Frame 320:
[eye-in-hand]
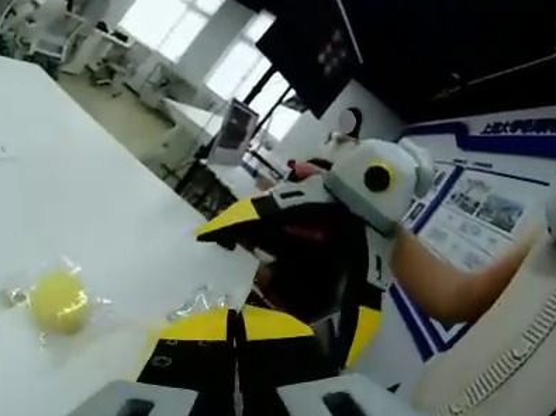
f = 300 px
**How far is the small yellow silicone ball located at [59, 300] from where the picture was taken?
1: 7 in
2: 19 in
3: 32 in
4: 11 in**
4

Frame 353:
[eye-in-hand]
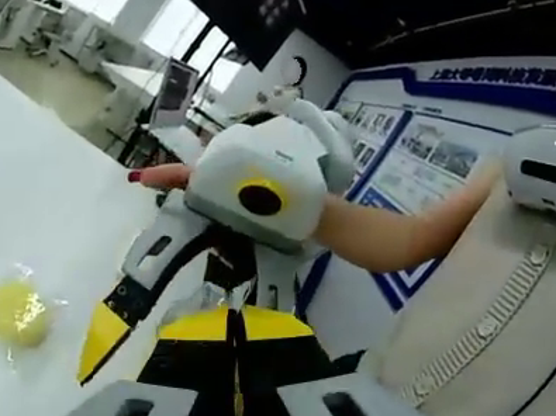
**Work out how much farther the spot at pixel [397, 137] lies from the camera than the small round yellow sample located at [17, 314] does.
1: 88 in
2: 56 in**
1

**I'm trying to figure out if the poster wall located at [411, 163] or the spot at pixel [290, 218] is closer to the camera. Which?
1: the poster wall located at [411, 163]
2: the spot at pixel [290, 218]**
2

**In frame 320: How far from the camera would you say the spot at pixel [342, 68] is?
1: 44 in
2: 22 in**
1

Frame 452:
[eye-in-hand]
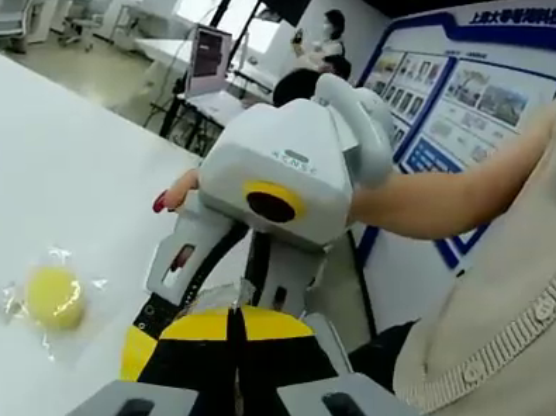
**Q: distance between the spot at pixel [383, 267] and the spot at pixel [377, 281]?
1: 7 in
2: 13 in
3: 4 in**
3

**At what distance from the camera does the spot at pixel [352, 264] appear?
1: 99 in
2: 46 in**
1

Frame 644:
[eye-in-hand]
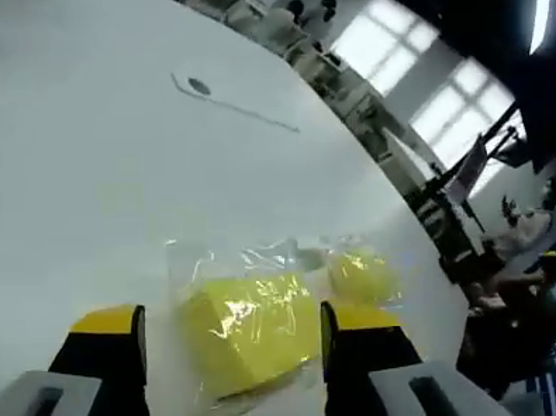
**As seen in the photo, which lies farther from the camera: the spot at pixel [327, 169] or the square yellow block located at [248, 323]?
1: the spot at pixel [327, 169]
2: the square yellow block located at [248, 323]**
1

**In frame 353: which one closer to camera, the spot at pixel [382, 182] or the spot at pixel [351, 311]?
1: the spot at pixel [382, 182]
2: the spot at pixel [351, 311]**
2

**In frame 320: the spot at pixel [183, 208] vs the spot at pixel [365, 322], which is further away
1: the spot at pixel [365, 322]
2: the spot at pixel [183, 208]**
2

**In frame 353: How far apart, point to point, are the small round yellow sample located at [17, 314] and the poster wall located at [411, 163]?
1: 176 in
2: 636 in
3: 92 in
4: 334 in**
3

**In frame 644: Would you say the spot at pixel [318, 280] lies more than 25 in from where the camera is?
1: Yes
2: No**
2

